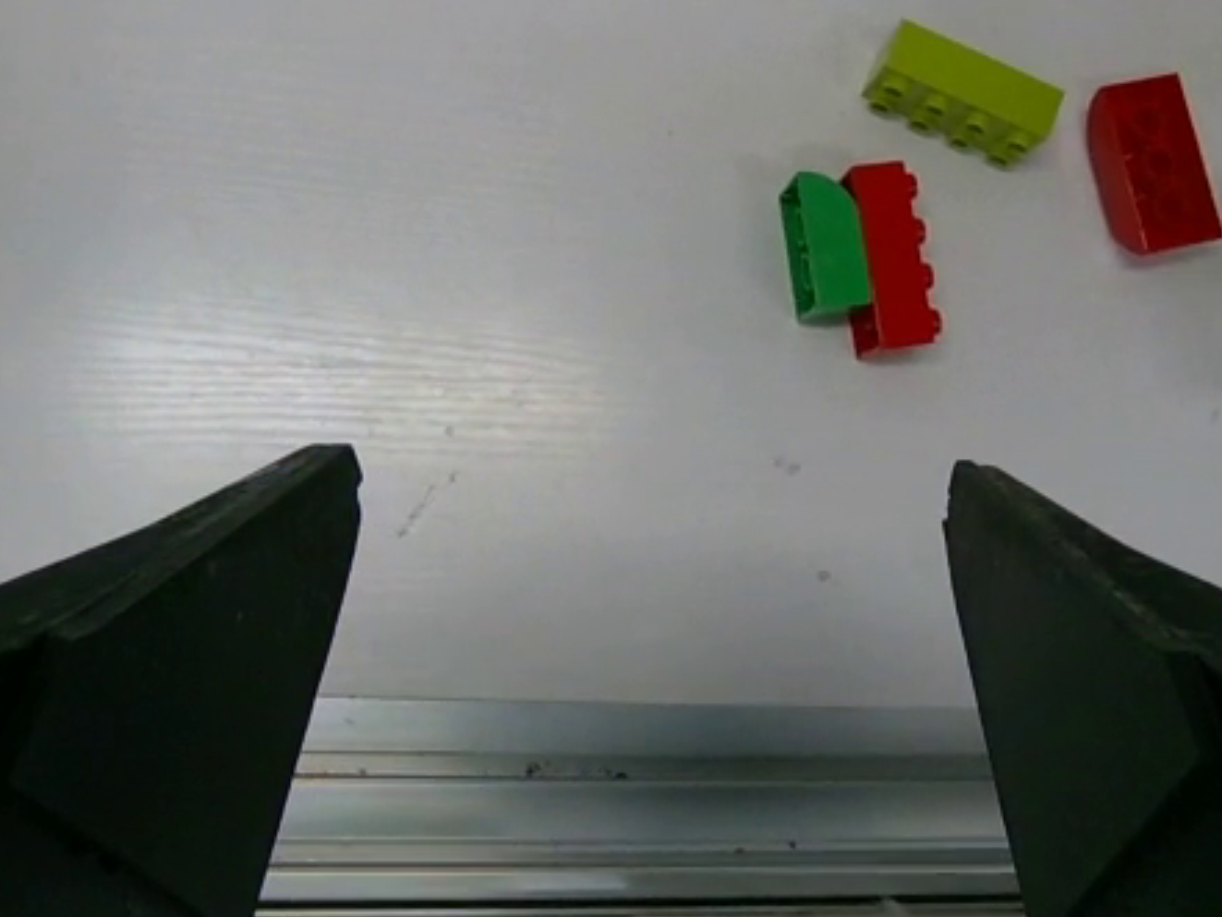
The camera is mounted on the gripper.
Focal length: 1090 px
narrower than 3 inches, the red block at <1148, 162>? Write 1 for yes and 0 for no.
1
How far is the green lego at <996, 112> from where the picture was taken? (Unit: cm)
about 37.5 centimetres
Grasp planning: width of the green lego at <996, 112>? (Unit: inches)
about 1.3 inches
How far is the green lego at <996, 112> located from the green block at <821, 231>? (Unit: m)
about 0.076 metres
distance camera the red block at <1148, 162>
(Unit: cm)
about 39.2 centimetres
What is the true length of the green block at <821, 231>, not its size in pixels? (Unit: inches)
about 1.9 inches
